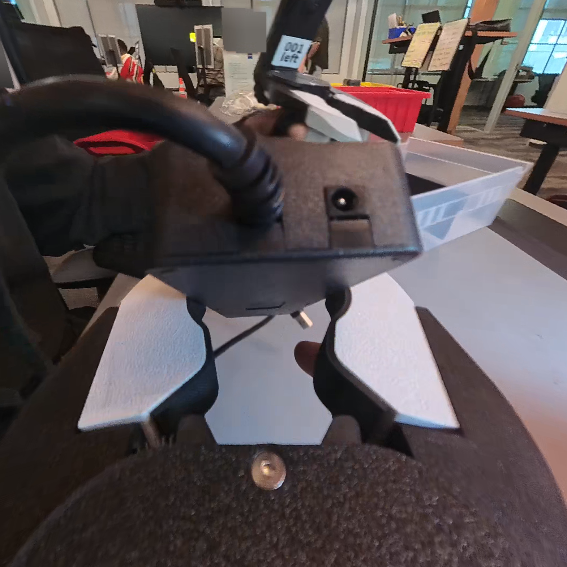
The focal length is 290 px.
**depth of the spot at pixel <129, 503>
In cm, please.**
4.7cm

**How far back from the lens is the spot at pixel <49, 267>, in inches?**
17.8in

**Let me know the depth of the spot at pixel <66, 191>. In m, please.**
0.332m

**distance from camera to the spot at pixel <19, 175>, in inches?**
11.5in

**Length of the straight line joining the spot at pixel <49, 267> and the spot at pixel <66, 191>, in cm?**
18.7cm

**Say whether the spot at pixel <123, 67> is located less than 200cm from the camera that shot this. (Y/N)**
N

